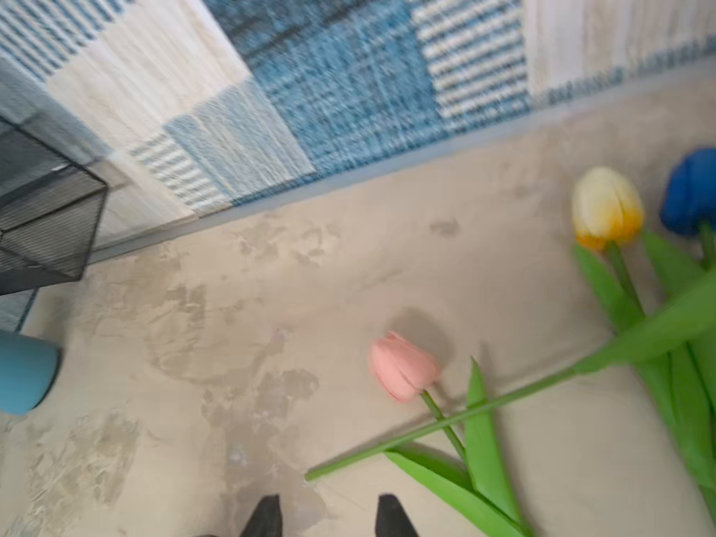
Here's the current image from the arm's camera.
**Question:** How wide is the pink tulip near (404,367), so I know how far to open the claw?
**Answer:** 3.9cm

